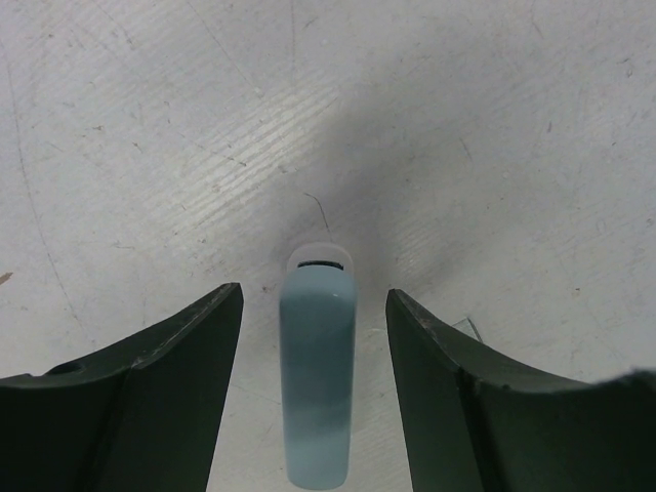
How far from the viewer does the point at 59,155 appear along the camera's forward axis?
17.7cm

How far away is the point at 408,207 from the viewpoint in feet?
0.59

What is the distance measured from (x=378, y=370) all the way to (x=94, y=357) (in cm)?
14.4

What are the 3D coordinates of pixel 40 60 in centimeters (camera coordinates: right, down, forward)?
(-12.0, -8.0, 16.7)

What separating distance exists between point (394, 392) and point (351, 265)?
0.231ft

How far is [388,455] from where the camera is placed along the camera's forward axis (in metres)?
0.21

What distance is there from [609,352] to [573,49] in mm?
141

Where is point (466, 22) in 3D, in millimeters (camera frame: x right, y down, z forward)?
(57, -92, 160)

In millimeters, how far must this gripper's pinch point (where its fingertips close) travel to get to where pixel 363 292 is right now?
46

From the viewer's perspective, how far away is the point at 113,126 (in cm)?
17.3

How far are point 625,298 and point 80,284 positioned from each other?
25.9 centimetres

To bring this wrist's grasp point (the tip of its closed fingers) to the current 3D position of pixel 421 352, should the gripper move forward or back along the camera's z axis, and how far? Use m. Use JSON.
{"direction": "back", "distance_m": 0.057}

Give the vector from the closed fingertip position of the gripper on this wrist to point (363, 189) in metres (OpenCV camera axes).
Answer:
(0.021, -0.044, 0.028)

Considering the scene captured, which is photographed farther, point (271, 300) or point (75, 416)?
point (271, 300)

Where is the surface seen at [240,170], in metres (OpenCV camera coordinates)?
(-0.038, -0.035, 0.177)

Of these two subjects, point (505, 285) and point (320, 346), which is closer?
point (320, 346)

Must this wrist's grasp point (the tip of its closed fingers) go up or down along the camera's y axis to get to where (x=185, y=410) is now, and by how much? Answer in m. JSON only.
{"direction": "down", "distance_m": 0.020}

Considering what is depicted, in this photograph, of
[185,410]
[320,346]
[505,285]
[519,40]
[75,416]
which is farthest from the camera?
[505,285]

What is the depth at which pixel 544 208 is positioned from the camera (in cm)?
17.8

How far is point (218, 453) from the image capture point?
0.705 feet

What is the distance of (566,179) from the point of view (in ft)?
0.57

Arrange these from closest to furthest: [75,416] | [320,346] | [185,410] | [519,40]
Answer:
[75,416] < [185,410] < [320,346] < [519,40]

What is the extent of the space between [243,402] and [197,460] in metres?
0.11

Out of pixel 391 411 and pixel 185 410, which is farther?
pixel 391 411

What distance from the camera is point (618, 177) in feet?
0.57

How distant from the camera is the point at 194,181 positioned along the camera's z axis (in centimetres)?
17.9

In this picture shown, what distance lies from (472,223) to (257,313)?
0.353 feet
